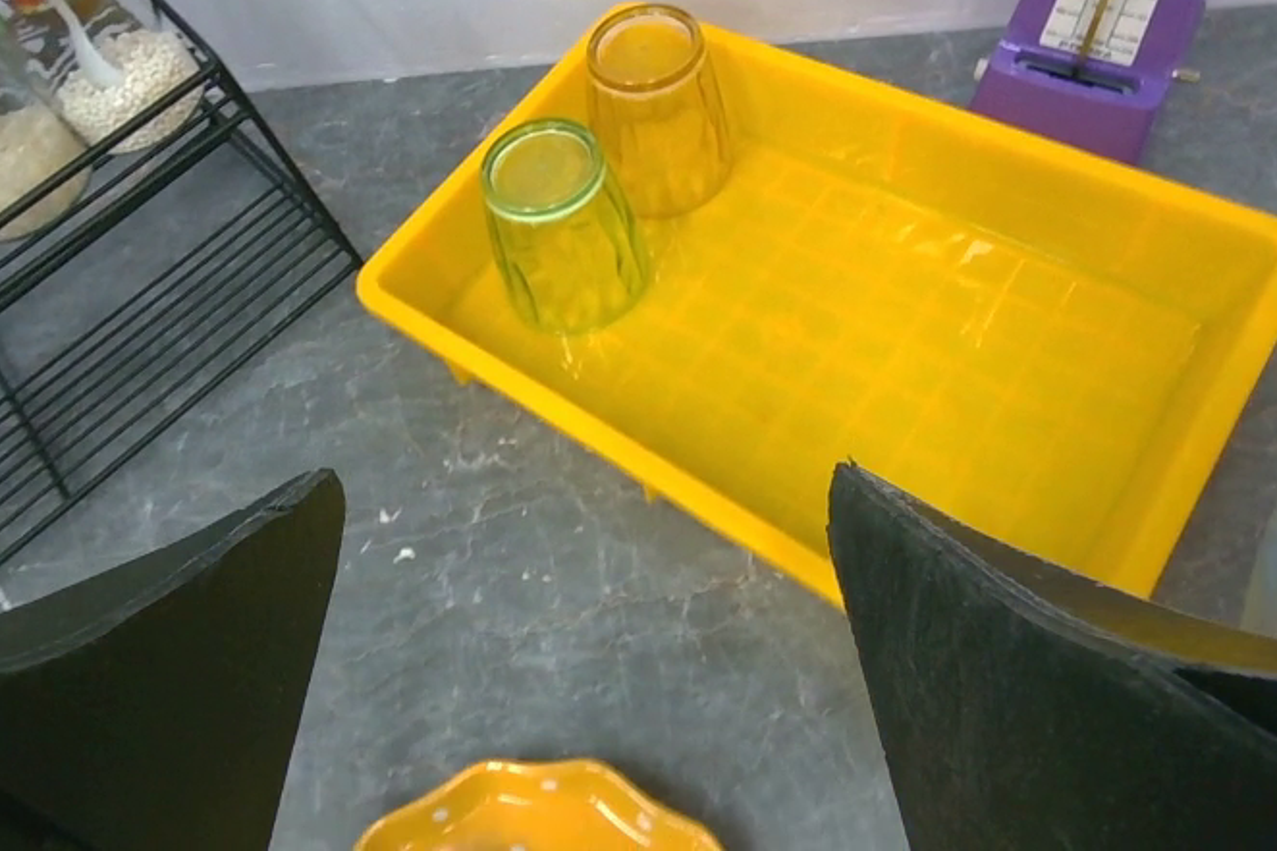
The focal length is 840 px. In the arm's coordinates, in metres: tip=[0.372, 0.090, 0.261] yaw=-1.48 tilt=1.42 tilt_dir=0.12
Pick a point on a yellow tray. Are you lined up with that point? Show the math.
Yellow tray: at (953, 305)
Where the gripper would land if it went straight down: (696, 717)
Error right in the image ≈ 0.146 m
Error up in the image ≈ 0.194 m
Image right, in the arm's axes = (cos(yaw), sin(yaw)) = (cos(-1.48), sin(-1.48)) = (0.091, -0.996)
Image up, in the arm's axes = (-sin(yaw), cos(yaw)) = (0.996, 0.091)
Move = error right * image right + error up * image up = 0.146 * (0.091, -0.996) + 0.194 * (0.996, 0.091) = (0.207, -0.128) m
Target = tip + move = (0.372, 0.090) + (0.207, -0.128) = (0.579, -0.038) m
Distance to move = sqrt(0.207^2 + (-0.128)^2) = 0.243 m
Lined up (within 0.02 m)? 0.243 >= 0.02, so no
